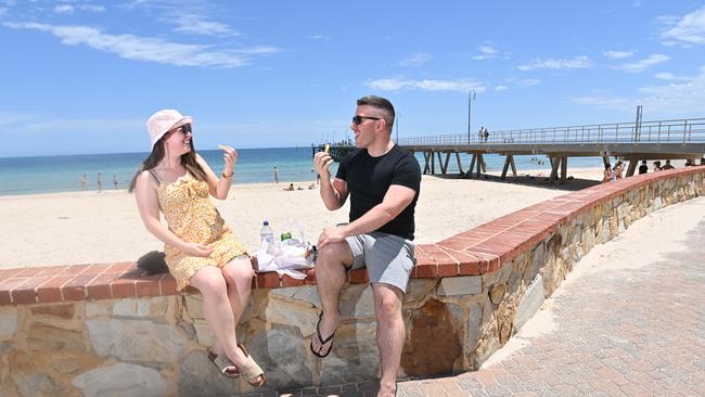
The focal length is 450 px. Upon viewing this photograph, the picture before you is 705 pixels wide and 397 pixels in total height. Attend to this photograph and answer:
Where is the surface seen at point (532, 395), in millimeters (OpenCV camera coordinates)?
(861, 944, 2168)

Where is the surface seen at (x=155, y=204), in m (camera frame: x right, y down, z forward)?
(-1.00, 0.03, 2.29)

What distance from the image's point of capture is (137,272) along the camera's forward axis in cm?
235

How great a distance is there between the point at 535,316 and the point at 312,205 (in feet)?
49.7

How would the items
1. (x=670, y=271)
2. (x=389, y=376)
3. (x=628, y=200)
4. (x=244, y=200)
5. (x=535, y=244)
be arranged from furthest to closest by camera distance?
(x=244, y=200), (x=628, y=200), (x=670, y=271), (x=535, y=244), (x=389, y=376)

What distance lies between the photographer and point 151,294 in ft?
7.24

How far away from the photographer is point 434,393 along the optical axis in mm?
2256

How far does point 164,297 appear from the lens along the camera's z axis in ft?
7.38

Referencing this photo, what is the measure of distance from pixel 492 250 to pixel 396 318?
78 centimetres

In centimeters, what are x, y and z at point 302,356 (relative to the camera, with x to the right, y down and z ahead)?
(-27, 83, 238)

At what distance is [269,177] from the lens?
154ft

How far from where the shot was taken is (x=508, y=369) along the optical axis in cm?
246

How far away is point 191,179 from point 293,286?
773 mm

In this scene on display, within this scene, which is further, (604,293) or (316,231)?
(316,231)

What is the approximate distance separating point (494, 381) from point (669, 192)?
7.49m

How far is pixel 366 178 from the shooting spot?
2359mm

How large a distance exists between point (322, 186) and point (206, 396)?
125 cm

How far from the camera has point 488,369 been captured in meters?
2.47

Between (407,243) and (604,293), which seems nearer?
(407,243)

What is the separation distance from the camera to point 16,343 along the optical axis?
2188 mm

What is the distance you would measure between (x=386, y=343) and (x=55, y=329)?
1.61 metres

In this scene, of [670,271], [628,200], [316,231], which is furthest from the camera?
[316,231]

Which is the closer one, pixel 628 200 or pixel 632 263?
pixel 632 263
